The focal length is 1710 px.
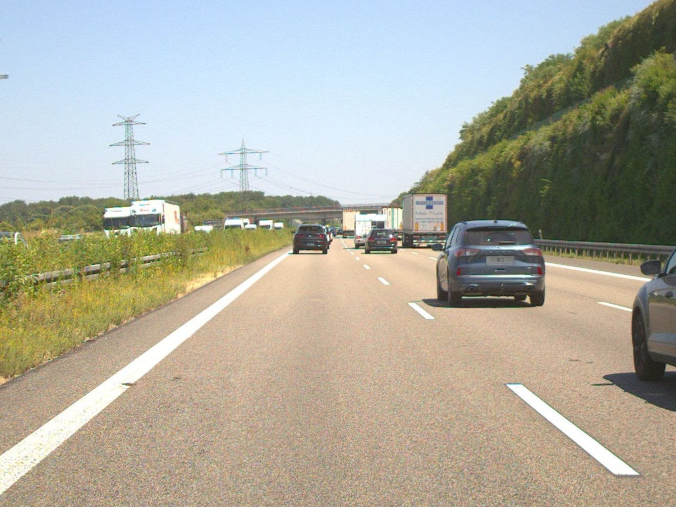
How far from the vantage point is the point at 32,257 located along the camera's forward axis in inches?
996

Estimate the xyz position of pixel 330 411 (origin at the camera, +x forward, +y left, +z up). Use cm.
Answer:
(1428, 6, -131)

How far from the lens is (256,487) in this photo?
10024 millimetres

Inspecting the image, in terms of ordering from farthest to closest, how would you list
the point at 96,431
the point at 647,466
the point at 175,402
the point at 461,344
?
the point at 461,344 > the point at 175,402 > the point at 96,431 > the point at 647,466

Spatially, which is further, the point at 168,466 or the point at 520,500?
the point at 168,466

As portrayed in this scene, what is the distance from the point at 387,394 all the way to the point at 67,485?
19.2 feet

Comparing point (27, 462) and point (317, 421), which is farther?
point (317, 421)

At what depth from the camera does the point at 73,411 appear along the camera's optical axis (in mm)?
14067

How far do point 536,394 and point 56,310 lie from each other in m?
9.21

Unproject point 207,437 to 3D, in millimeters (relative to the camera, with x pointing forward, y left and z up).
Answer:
(12493, 954, -1336)

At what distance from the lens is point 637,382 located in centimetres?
1648

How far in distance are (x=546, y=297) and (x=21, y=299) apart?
35.8ft

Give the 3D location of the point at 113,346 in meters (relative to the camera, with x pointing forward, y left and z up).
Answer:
(21.70, 2.85, -1.17)

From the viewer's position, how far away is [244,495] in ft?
31.8

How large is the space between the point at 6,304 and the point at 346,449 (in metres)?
11.3

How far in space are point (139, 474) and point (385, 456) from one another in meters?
1.74

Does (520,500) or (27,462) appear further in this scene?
(27,462)

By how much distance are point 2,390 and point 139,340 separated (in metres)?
6.67

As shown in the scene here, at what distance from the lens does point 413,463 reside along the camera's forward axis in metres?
11.0

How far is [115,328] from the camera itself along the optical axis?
947 inches

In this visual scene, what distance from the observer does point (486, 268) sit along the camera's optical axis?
30.8m

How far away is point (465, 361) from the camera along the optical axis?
19394 mm

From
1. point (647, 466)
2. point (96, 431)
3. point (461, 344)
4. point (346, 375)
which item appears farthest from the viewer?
point (461, 344)
